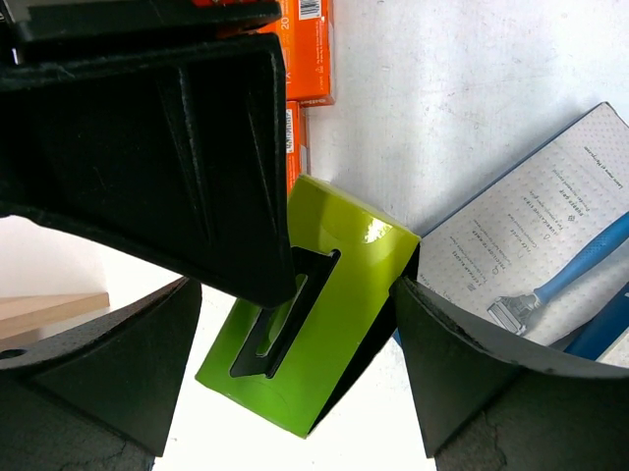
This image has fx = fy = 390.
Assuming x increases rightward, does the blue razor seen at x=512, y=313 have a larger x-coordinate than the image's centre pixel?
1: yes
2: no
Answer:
1
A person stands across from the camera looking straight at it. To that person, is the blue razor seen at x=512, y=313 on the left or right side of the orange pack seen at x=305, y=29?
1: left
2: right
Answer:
1
